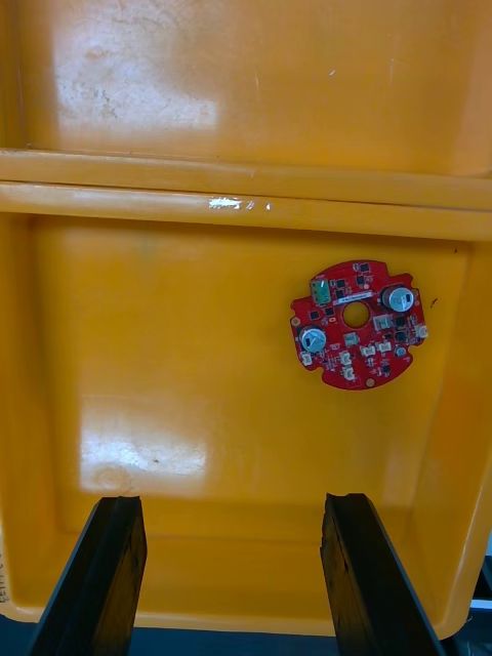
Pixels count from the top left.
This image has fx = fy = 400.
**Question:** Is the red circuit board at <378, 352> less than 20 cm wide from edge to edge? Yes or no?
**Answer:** yes

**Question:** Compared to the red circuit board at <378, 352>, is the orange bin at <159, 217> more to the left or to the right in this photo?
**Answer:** left

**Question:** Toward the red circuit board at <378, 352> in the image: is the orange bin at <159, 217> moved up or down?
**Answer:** down

